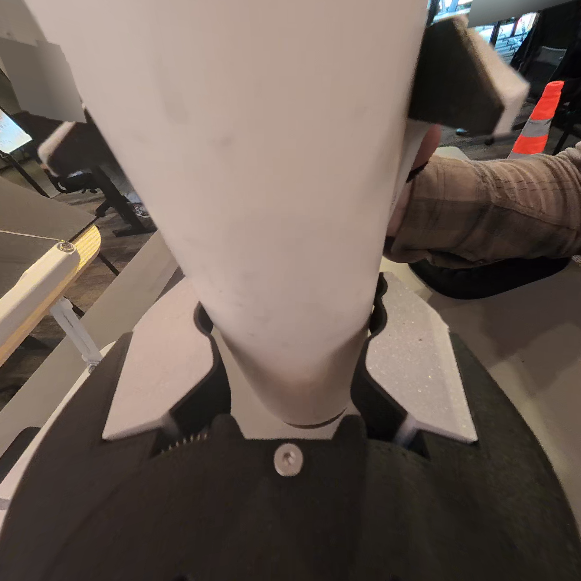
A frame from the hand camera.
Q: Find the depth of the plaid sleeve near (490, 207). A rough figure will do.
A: 23 centimetres
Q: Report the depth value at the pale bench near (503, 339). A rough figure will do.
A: 26 centimetres
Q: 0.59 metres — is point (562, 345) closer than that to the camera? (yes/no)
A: yes
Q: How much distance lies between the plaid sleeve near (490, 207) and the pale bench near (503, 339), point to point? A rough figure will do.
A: 14 centimetres
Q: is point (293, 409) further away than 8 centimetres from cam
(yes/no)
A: yes
